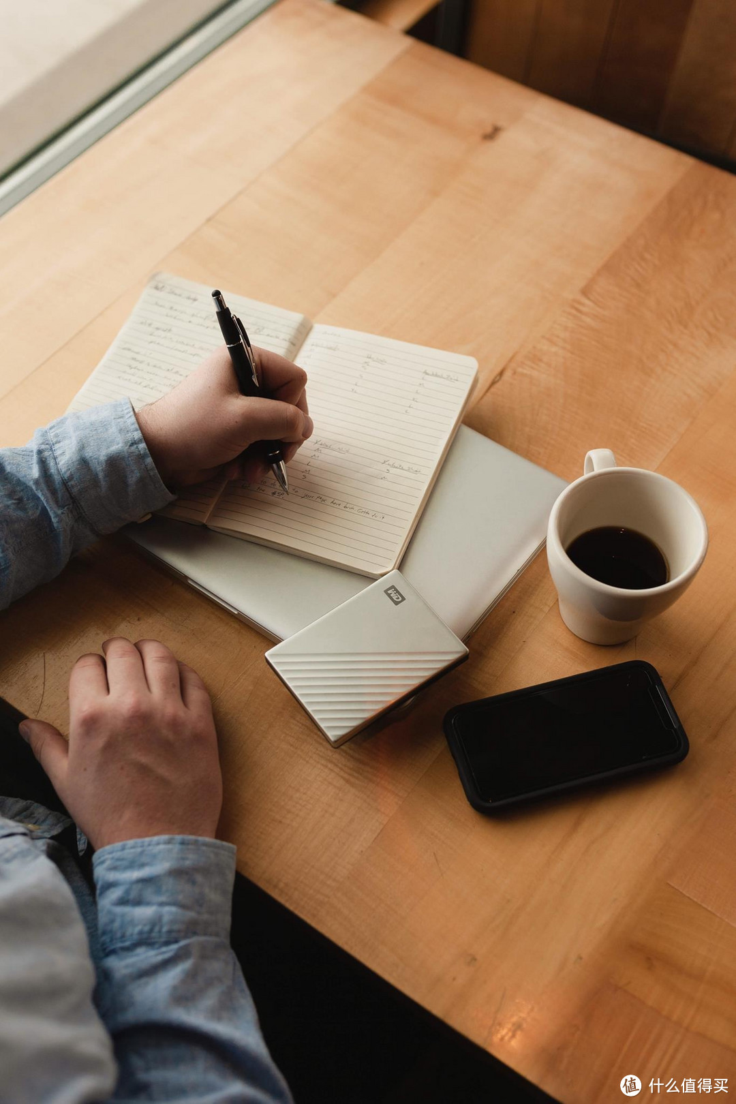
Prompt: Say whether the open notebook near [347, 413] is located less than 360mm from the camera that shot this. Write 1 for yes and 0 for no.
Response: 0

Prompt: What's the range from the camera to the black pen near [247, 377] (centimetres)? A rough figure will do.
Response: I'd estimate 73cm.

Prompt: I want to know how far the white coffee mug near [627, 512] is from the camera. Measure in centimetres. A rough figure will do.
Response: 68cm or so.

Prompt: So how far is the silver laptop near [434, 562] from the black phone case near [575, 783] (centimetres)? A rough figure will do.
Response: Around 17cm.

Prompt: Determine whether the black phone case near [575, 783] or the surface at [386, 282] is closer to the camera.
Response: It's the black phone case near [575, 783].

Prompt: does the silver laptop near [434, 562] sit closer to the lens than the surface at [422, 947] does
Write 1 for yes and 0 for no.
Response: 0

